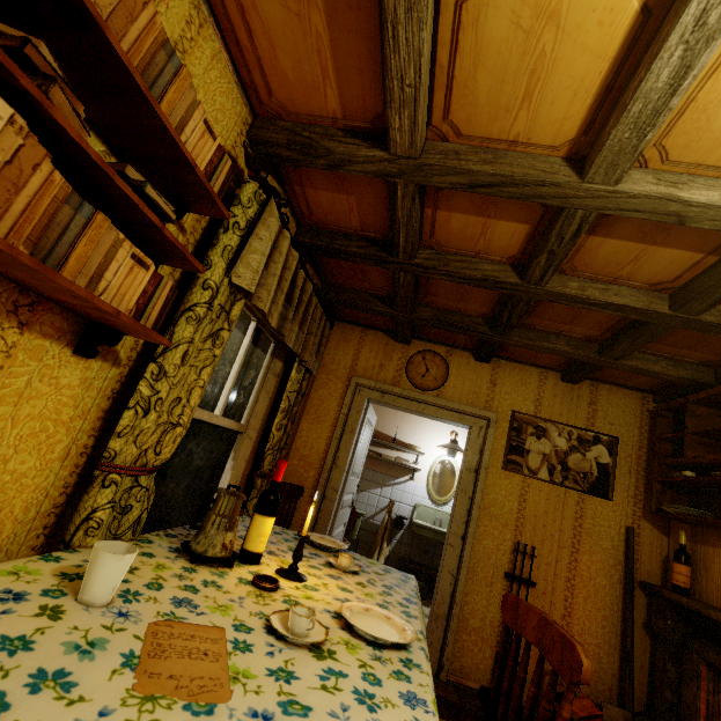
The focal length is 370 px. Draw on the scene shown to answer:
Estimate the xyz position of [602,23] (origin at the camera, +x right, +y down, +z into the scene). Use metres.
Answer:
(0.77, -1.07, 1.17)

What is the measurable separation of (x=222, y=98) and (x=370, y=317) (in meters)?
2.50

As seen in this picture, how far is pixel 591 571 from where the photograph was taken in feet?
10.6

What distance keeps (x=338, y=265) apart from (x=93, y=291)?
2.23 meters

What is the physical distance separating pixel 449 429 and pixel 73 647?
19.4 ft

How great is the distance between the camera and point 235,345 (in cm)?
239

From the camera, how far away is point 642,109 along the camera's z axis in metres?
1.26

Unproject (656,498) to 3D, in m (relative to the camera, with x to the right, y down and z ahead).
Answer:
(2.50, 1.16, 3.12)

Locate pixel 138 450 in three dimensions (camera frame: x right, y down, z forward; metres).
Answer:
(-0.89, 0.36, 1.48)

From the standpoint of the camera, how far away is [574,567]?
3.24 m

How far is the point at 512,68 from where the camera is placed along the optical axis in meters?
1.36

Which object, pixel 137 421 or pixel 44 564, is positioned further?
pixel 137 421

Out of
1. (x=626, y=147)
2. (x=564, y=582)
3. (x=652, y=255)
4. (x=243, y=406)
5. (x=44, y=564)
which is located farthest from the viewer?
(x=564, y=582)

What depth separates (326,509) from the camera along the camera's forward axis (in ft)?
11.8

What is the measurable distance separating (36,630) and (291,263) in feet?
6.16

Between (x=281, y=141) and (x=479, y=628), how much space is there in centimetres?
391

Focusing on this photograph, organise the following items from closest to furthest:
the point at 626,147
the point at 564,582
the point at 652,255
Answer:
1. the point at 626,147
2. the point at 652,255
3. the point at 564,582

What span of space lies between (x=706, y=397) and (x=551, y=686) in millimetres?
2718

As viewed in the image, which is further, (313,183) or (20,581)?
(313,183)

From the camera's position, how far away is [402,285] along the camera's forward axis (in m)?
2.86

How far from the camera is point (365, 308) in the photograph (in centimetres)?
344

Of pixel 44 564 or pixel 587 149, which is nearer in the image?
pixel 44 564

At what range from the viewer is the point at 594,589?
3175 mm
